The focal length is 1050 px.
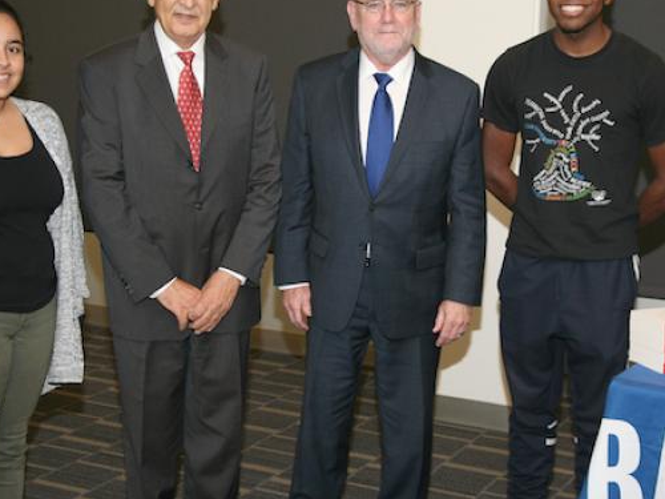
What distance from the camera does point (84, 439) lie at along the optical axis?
14.7 ft

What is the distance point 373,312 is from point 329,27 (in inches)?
98.2

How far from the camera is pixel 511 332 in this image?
326 centimetres

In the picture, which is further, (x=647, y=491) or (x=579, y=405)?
(x=579, y=405)

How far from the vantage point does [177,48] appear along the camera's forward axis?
310 centimetres

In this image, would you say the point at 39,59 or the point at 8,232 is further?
the point at 39,59

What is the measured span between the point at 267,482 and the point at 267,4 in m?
2.56

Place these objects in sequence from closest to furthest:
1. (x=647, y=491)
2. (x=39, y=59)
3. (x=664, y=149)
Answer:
(x=647, y=491) → (x=664, y=149) → (x=39, y=59)

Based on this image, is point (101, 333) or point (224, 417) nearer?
point (224, 417)

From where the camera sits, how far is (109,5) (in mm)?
5787

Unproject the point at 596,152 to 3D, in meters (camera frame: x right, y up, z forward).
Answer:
(0.77, 0.28, 3.09)

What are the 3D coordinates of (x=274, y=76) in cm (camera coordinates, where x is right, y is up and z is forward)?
(-30, 91, 550)

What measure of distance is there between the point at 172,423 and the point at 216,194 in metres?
0.72

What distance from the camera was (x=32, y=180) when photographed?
109 inches

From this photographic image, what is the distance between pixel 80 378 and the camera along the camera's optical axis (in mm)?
3003

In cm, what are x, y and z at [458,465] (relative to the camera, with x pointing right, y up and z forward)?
(51, -87, 429)

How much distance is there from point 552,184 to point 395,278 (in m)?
0.54

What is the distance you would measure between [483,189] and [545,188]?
0.18 metres

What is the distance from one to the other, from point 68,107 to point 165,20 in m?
3.18

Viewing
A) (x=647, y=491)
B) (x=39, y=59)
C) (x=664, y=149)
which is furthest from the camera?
(x=39, y=59)

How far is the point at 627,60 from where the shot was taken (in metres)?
3.09

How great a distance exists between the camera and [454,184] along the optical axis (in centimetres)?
315

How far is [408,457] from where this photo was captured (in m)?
3.28
